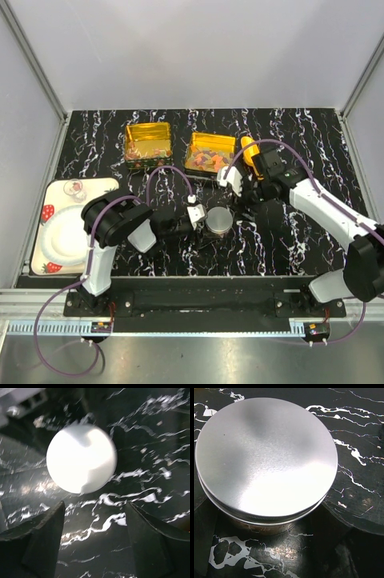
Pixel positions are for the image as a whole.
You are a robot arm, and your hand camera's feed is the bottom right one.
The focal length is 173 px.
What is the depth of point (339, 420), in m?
0.209
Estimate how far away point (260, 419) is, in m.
0.108
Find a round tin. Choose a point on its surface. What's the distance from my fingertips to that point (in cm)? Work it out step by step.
Where the fingertips would meet: at (265, 496), depth ≈ 14.9 cm
Round tin: at (266, 458), depth ≈ 9.5 cm
Ahead = object depth − fingertip depth = 9.5 − 14.9 = -5.4 cm
Right of the fingertips ≈ 0.1 cm
Down from the fingertips ≈ -2.7 cm
Total distance = √(ahead² + right² + down²) = √((-5.4)² + 0.1² + (-2.7)²) = 6.0 cm
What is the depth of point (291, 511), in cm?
8.3
